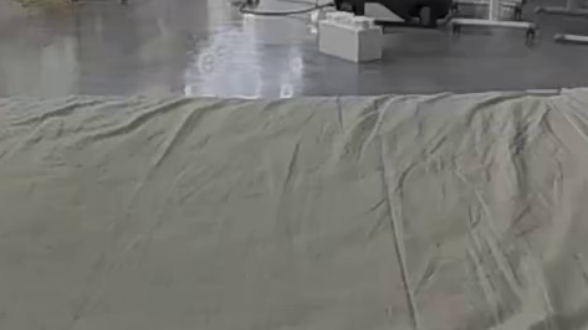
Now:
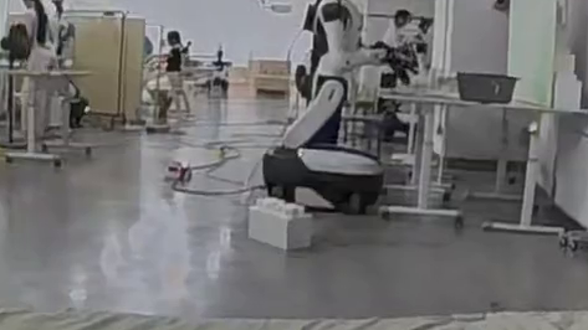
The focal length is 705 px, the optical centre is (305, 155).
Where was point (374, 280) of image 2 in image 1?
[447, 89]
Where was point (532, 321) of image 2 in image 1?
out of view
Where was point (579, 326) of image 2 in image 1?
out of view
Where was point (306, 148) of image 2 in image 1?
out of view
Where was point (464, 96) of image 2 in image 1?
out of view
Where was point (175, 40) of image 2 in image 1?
out of view
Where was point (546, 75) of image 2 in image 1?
out of view
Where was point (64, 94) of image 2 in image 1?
out of view
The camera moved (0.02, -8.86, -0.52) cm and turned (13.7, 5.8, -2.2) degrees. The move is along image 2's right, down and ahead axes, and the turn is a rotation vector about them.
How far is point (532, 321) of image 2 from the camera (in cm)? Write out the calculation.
Match in image 1: out of view, so can't triangulate
Estimated depth ≈ 107.0 cm
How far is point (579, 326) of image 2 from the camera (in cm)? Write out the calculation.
Match in image 1: out of view, so can't triangulate
Estimated depth ≈ 104.1 cm
